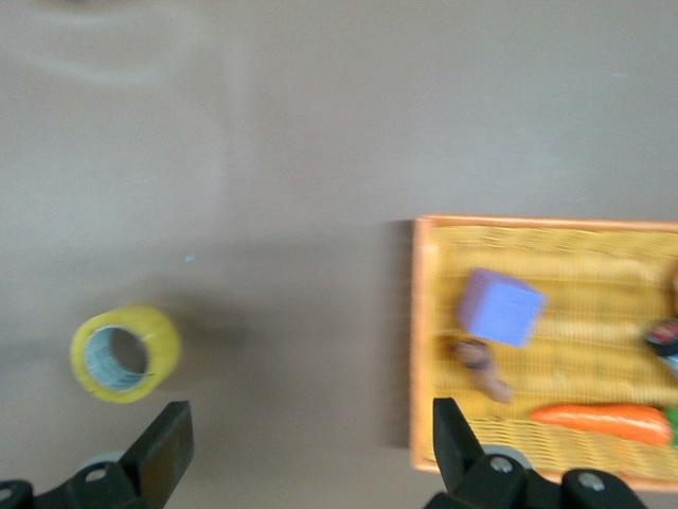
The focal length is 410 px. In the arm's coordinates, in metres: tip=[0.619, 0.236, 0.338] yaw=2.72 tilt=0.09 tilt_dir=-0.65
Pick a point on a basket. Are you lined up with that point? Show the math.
Basket: at (604, 273)
Going straight down, the gripper lands at: (353, 279)
Offset right in the picture ≈ 0.292 m
Offset up in the picture ≈ 0.007 m
Picture right, in the arm's axes = (cos(yaw), sin(yaw)) = (cos(2.72), sin(2.72)) = (-0.912, 0.409)
Picture up, in the arm's axes = (-sin(yaw), cos(yaw)) = (-0.409, -0.912)
Move = offset right × picture right + offset up × picture up = 0.292 × (-0.912, 0.409) + 0.007 × (-0.409, -0.912) = (-0.269, 0.113) m
New position = tip + move = (0.619, 0.236) + (-0.269, 0.113) = (0.350, 0.349) m
Distance to move = √((-0.269)² + 0.113²) = 0.292 m
Lined up (within 0.02 m)? 0.292 ≥ 0.02, so no
